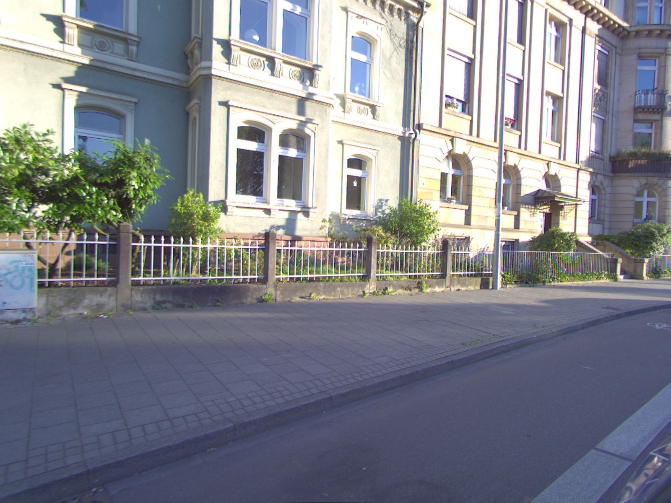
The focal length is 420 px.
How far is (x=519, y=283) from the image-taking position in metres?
13.0

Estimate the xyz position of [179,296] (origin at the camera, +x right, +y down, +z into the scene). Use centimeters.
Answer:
(-271, 76, 721)

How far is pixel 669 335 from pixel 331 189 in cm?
912

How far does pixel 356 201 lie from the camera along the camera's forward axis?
18.3 m

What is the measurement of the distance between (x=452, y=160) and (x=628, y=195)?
14031 mm

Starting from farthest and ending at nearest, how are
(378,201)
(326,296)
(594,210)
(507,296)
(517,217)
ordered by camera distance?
1. (594,210)
2. (517,217)
3. (378,201)
4. (507,296)
5. (326,296)

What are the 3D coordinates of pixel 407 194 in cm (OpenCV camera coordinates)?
(263, -200, 1520)

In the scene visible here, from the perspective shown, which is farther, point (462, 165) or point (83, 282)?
point (462, 165)

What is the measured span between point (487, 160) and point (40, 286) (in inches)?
646

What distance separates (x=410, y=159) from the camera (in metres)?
15.2

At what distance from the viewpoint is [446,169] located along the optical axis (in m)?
16.9

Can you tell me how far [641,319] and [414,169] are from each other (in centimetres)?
849

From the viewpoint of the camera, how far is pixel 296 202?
37.5 feet

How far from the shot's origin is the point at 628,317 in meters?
9.02

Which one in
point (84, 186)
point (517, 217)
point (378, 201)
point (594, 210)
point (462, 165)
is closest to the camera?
point (84, 186)

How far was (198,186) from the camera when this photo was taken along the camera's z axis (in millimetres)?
9966

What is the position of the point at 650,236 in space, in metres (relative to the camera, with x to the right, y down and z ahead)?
(14.53, -0.66, 19.42)

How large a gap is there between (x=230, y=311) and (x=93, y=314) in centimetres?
203

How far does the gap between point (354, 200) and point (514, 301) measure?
32.5ft

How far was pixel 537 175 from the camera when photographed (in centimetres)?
1996

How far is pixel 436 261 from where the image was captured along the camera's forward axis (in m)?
11.3

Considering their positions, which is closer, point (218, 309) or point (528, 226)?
point (218, 309)

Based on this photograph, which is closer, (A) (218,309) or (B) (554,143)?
(A) (218,309)
